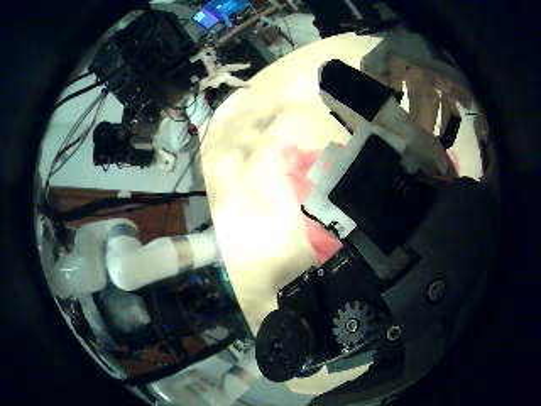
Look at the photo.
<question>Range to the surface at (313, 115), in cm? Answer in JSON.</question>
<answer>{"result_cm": 20.9}</answer>
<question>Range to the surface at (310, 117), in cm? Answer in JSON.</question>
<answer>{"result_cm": 21.2}</answer>
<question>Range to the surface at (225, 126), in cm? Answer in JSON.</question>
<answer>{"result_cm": 34.1}</answer>
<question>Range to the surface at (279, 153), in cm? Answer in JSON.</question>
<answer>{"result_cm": 24.3}</answer>
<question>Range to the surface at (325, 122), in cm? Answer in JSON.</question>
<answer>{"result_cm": 19.7}</answer>
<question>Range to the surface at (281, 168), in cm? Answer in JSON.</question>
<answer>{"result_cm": 24.0}</answer>
